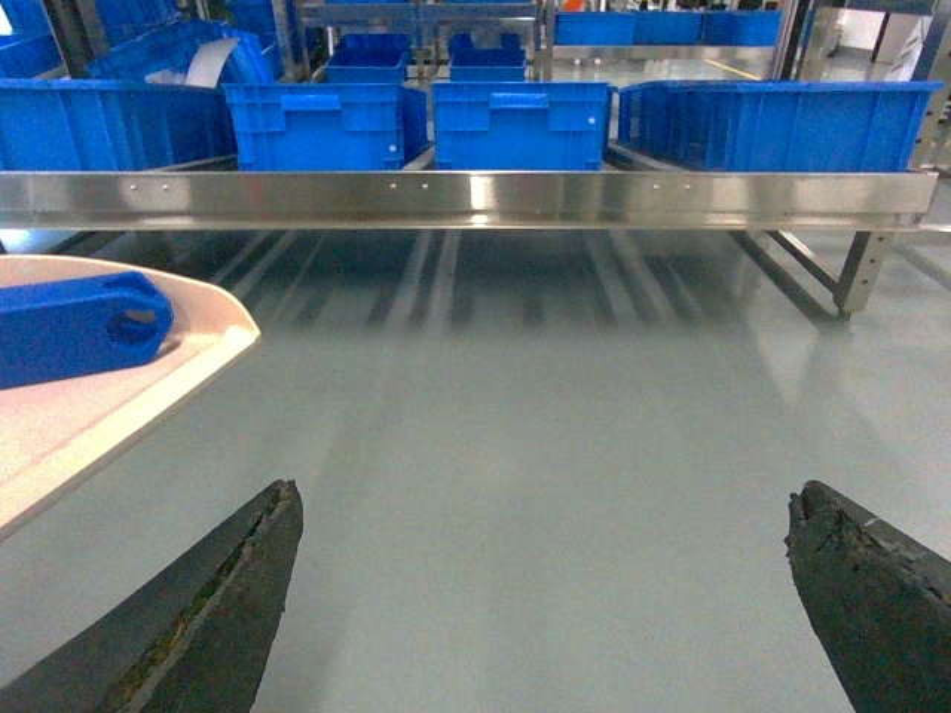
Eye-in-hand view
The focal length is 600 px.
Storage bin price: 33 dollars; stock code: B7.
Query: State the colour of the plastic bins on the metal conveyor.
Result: The bins are blue.
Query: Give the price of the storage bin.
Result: 33 dollars
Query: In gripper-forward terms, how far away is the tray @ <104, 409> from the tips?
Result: Looks like 152mm.
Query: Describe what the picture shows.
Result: Two dark gripper fingers reach over a smooth grey surface, with a blue object on a pale board at the left and blue plastic bins on a metal conveyor or bench behind.
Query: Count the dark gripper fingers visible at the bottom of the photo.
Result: There are two gripper fingers.
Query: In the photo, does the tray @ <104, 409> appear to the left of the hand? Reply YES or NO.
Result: YES.
